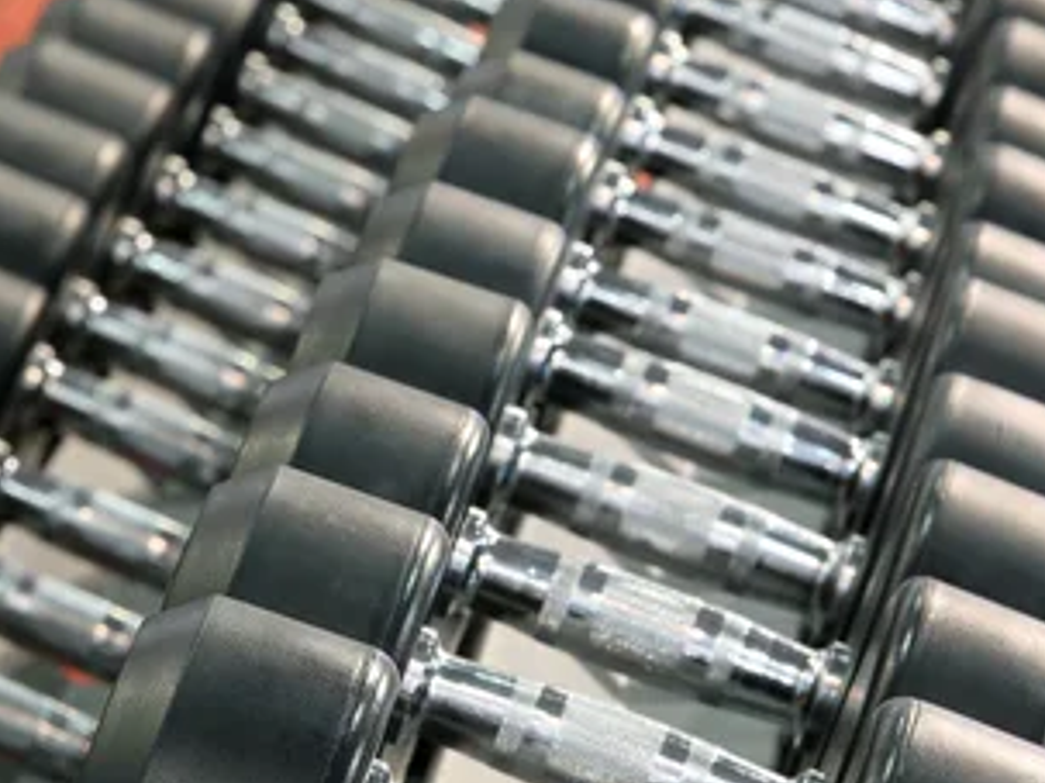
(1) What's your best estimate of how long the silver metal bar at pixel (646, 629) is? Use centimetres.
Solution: 12.8 cm
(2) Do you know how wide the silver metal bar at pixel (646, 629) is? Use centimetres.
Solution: 3.0 cm
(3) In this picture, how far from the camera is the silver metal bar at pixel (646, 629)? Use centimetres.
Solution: 114.9 cm
